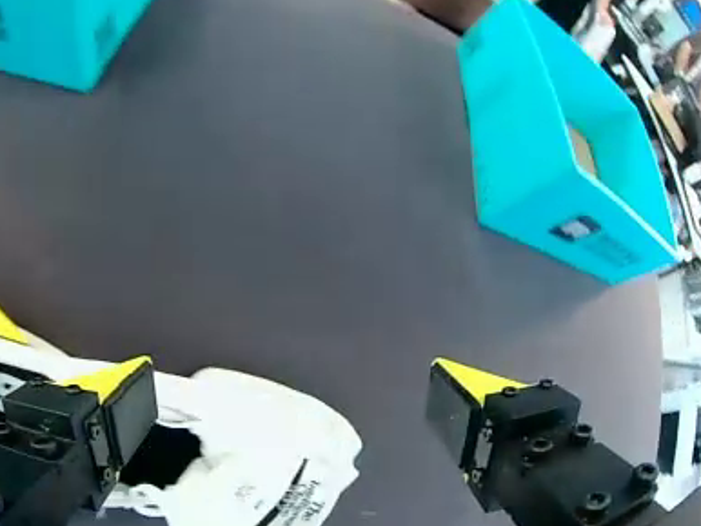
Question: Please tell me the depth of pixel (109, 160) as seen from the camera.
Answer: Estimated at 24.8cm.

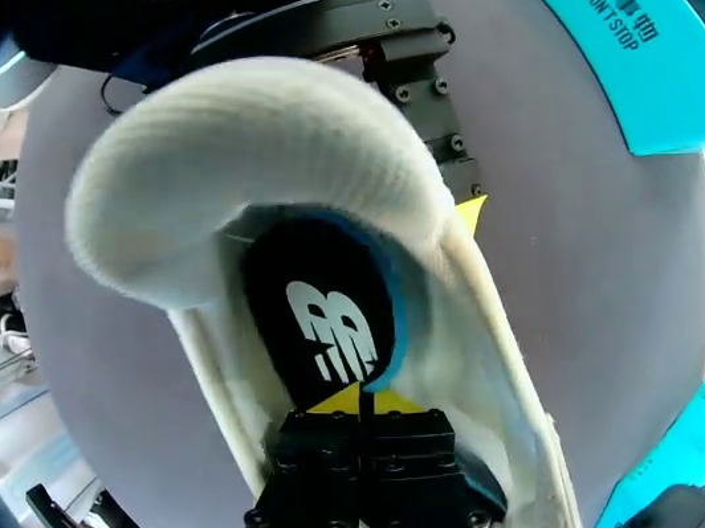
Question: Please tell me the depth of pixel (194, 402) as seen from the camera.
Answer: Estimated at 14.1cm.

